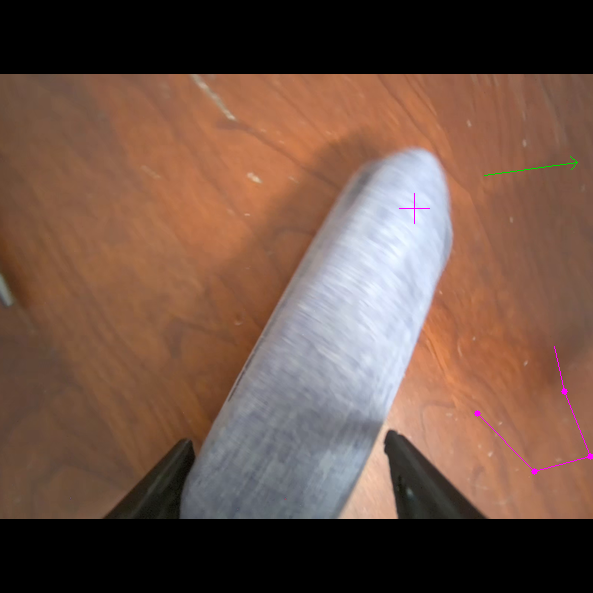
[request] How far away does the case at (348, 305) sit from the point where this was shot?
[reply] Approximately 0.088 m.
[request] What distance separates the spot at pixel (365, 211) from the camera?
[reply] Somewhere near 0.101 m.
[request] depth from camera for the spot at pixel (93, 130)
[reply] Roughly 0.103 m.
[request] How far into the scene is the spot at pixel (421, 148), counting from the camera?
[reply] Looks like 0.140 m.
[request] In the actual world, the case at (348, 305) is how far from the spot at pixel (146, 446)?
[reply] Close to 0.098 m.
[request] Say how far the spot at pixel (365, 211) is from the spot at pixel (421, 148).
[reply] Somewhere around 0.073 m.
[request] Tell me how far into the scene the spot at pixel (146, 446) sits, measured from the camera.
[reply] Around 0.101 m.
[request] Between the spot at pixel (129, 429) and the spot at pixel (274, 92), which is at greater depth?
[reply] Farther: the spot at pixel (274, 92)
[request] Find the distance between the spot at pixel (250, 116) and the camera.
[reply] Roughly 0.118 m from the viewpoint.
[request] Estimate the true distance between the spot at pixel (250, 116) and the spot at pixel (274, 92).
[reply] Straight line: 0.017 m.
